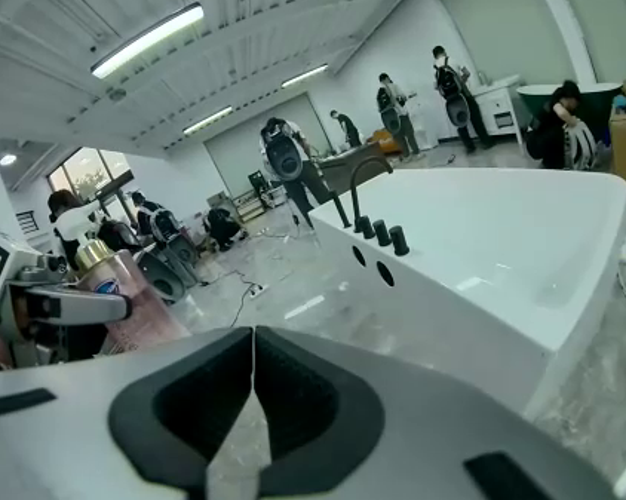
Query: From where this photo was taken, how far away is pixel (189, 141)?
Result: 13.6 ft.
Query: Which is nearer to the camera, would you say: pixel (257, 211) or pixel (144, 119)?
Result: Pixel (144, 119).
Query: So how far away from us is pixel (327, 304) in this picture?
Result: 5.1 ft.
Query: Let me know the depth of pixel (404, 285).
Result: 2.5 ft.
